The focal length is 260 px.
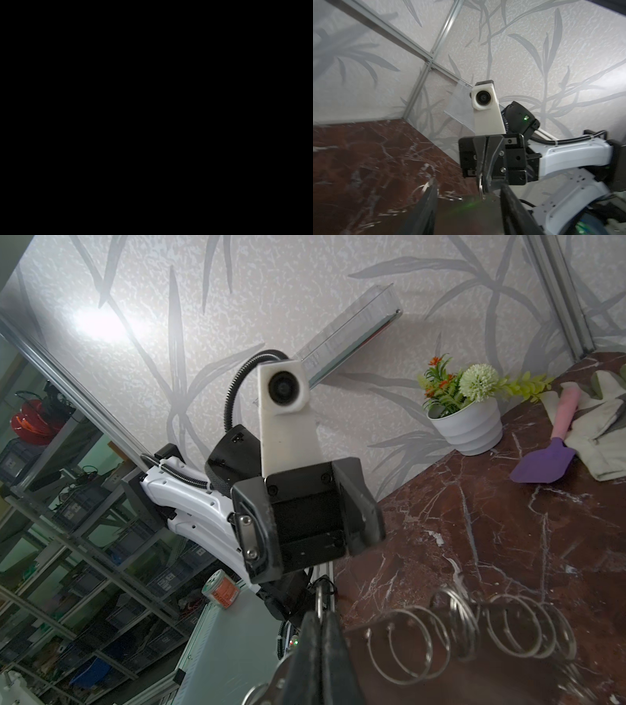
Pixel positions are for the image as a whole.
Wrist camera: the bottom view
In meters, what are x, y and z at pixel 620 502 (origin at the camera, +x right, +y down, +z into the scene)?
(0.383, 0.038, 0.323)

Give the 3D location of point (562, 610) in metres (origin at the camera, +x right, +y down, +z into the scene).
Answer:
(0.276, 0.146, 0.286)

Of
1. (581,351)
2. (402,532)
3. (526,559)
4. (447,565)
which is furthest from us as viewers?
(581,351)

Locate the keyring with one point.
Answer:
(459, 626)

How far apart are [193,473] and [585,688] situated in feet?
1.627

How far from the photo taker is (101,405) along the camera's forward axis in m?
0.723

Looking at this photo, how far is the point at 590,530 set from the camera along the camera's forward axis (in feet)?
1.064

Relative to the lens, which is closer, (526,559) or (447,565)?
(526,559)

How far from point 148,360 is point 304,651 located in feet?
2.605

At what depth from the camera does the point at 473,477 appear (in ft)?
1.733

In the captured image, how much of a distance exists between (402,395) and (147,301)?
64.9 cm

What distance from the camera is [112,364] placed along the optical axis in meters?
0.684

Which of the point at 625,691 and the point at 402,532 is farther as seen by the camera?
the point at 402,532

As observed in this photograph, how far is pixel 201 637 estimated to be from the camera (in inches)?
31.90

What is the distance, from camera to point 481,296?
23.48 inches

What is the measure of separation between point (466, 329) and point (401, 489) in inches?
15.12

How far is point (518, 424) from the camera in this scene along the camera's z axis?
0.550 meters

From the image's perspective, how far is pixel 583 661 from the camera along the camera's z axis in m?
0.249
